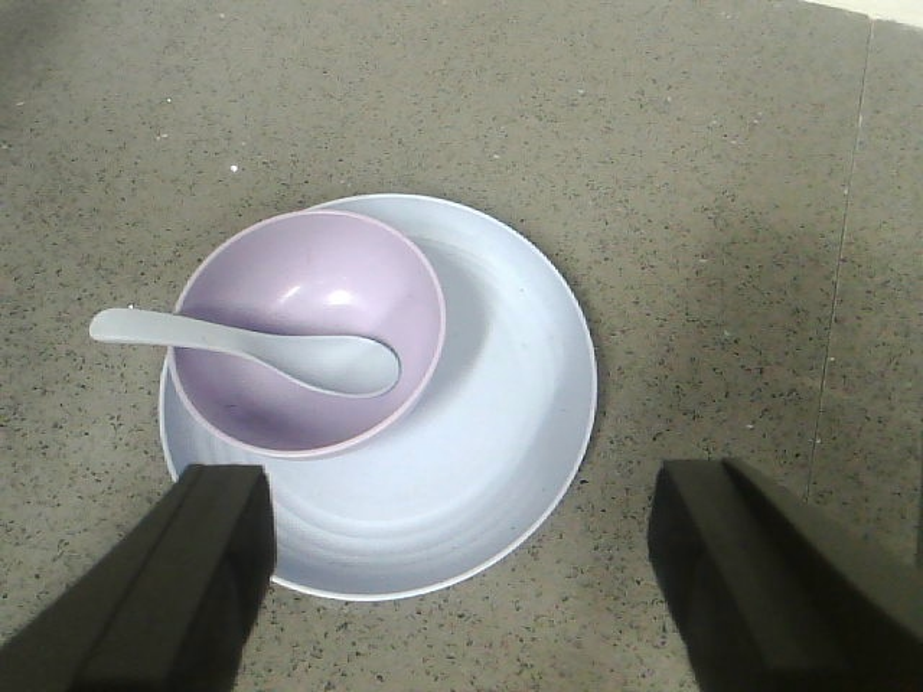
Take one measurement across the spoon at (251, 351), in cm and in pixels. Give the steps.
Real size ~ 15.1 cm
Endpoints: (89, 327), (399, 373)
Size in pixels = sqrt((399 - 89)**2 + (373 - 327)**2) = 313 px
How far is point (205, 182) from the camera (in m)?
0.468
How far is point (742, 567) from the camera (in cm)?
8.8
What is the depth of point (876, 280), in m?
0.433
